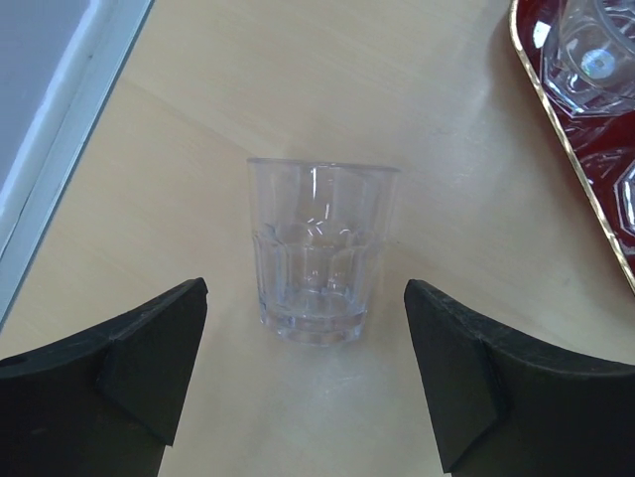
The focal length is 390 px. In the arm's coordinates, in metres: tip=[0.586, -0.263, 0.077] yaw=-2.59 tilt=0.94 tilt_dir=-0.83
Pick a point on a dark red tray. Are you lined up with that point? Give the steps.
Dark red tray: at (598, 144)
Where the gripper would land if lowered vertically: (308, 285)
Error right in the image ~ 0.115 m
Error up in the image ~ 0.056 m
Image right, in the arm's axes = (cos(yaw), sin(yaw)) = (cos(-2.59), sin(-2.59)) = (-0.852, -0.524)
Image up, in the arm's axes = (-sin(yaw), cos(yaw)) = (0.524, -0.852)
Move = error right * image right + error up * image up = 0.115 * (-0.852, -0.524) + 0.056 * (0.524, -0.852) = (-0.069, -0.108) m
New position = tip + move = (0.586, -0.263) + (-0.069, -0.108) = (0.517, -0.371) m
Distance to move = sqrt((-0.069)**2 + (-0.108)**2) = 0.128 m
Lined up (within 0.02 m)? 0.128 >= 0.02, so no
